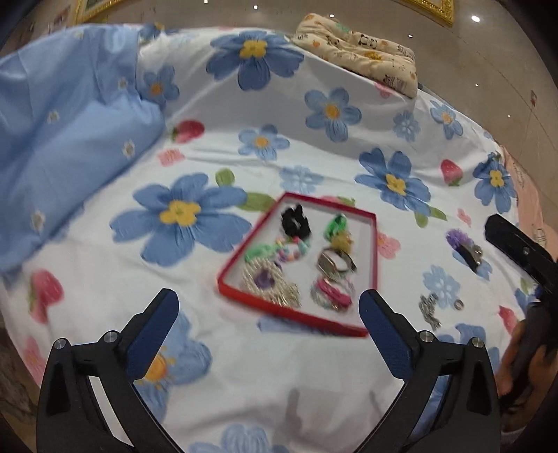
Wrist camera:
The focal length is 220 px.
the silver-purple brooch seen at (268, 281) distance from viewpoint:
301 millimeters
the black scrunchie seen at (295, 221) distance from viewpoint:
415 millimeters
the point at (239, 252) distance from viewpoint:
329 millimeters
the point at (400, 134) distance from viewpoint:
564 millimeters
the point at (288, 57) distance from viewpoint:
464 millimeters
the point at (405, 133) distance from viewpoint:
560 millimeters
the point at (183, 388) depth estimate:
140 millimeters
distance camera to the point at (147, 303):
239 millimeters
